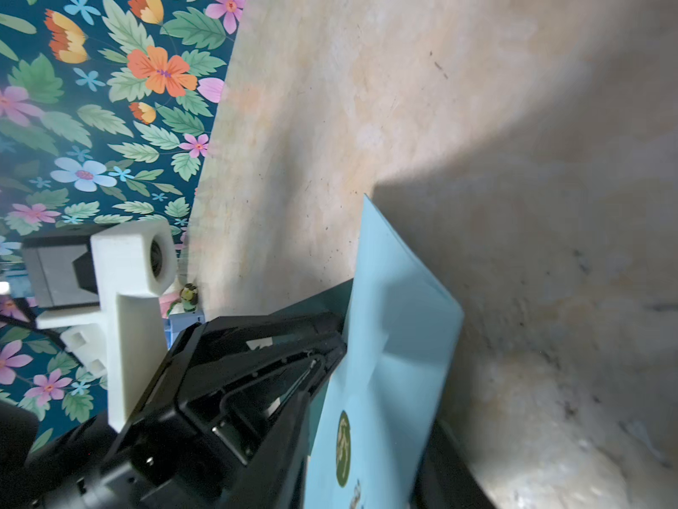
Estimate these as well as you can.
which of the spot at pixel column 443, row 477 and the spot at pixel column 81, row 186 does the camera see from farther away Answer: spot at pixel column 81, row 186
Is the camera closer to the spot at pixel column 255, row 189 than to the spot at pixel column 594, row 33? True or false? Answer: False
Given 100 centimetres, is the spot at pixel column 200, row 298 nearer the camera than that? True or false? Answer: True
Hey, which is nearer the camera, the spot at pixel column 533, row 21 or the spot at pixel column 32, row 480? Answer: spot at pixel column 533, row 21
